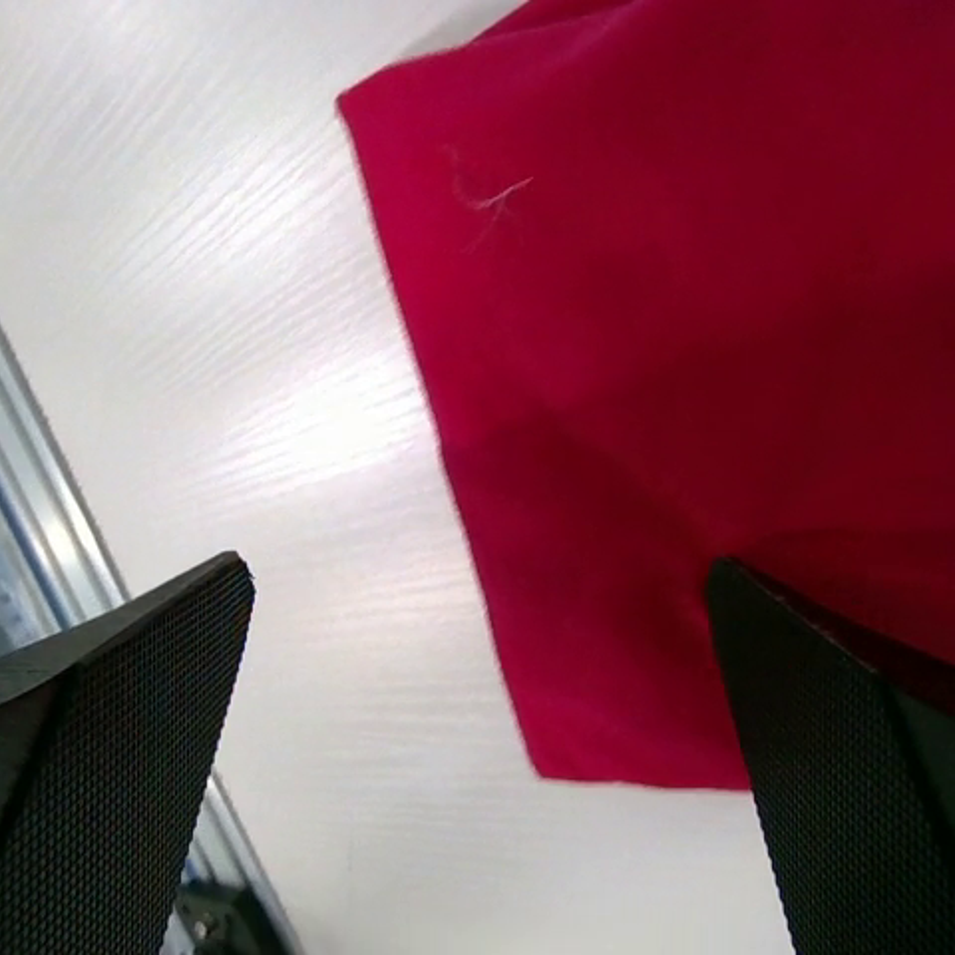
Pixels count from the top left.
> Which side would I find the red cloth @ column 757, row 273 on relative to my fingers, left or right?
Right.
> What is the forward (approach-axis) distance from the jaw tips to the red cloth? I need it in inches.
Around 1.0 inches.
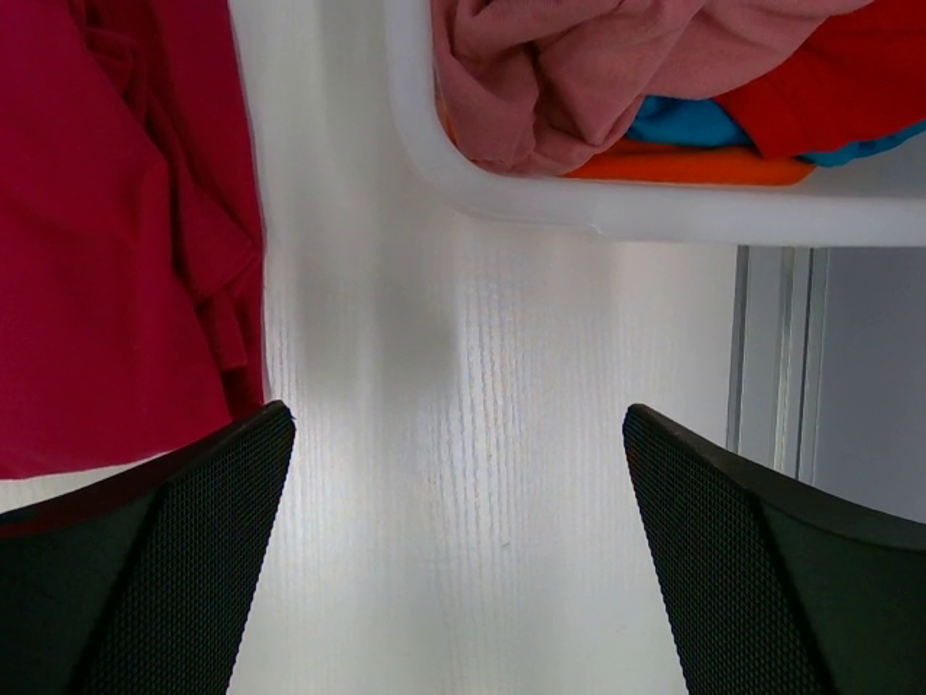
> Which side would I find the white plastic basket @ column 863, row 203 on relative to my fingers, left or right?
Right.
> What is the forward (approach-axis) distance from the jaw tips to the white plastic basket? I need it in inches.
Around 3.1 inches.
